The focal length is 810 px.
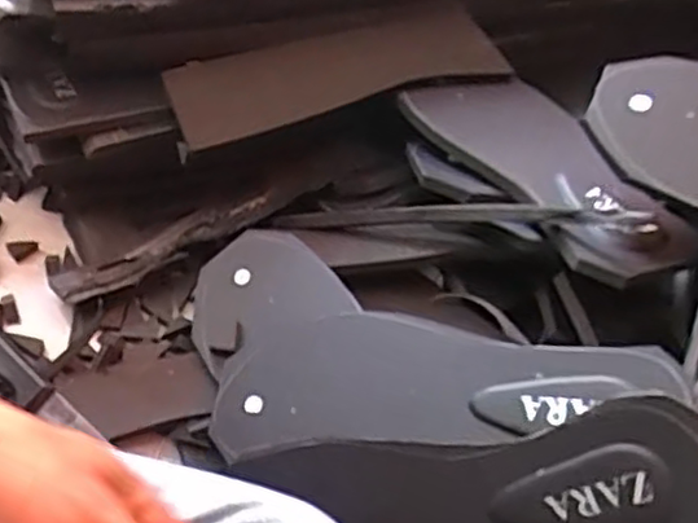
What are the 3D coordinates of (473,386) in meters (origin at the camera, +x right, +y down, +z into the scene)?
(0.063, 0.066, 0.440)

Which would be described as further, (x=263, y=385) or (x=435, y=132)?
(x=435, y=132)

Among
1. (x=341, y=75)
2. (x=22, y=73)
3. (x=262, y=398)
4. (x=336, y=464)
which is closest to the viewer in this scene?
(x=336, y=464)

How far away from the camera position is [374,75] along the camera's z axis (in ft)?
1.964

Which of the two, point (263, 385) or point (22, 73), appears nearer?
point (263, 385)

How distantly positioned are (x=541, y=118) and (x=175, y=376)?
1.018ft

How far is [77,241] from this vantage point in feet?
1.967

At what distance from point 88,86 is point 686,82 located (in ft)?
1.234

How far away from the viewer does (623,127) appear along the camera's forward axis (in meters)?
0.499

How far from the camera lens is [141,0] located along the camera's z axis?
1.702 ft

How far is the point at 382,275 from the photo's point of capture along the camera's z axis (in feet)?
1.769

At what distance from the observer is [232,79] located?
1.904 ft

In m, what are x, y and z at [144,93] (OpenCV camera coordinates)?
(-0.145, -0.119, 0.558)

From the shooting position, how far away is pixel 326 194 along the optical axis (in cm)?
61.0

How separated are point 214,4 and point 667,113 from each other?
0.289 meters

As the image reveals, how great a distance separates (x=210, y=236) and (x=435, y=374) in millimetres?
213

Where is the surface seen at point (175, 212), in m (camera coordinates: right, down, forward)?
(-0.133, -0.037, 0.607)

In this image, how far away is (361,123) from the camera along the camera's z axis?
595 mm

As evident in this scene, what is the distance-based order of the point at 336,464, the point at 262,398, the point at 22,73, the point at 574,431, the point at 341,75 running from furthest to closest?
the point at 341,75, the point at 22,73, the point at 262,398, the point at 336,464, the point at 574,431

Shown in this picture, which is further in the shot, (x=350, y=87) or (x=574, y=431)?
(x=350, y=87)

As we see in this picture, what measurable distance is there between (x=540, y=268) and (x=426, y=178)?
9.6 centimetres

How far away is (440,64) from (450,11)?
0.123 ft

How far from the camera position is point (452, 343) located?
0.453 meters
